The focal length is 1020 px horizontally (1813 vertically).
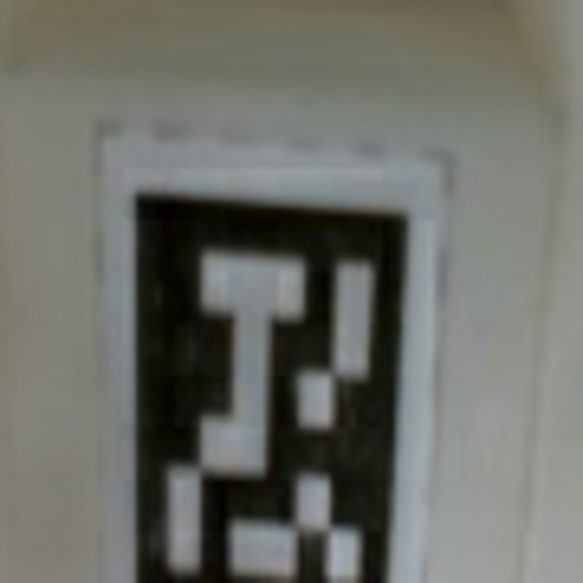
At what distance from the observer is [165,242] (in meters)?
0.075

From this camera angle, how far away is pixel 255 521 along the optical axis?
80mm

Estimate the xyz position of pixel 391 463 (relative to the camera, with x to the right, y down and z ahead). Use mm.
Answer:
(8, 7, 78)

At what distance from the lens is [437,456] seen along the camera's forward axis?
7.8 centimetres

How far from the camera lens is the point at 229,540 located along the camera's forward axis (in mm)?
80

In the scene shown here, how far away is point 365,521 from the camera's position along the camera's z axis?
8.0cm

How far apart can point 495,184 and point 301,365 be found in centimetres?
1.6

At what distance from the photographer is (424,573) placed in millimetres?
80

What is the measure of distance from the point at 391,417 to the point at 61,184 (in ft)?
0.087

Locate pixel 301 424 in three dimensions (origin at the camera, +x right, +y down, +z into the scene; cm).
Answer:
(0.1, 0.6, 7.8)

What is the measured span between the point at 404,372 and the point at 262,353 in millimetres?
11

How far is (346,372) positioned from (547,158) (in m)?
0.018

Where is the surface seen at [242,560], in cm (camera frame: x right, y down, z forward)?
(-0.4, 1.2, 8.0)

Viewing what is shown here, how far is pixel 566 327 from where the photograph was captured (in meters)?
0.068

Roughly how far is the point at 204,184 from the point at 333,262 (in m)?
0.010

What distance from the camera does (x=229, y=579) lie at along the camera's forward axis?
8.1 cm

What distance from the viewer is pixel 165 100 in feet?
0.239
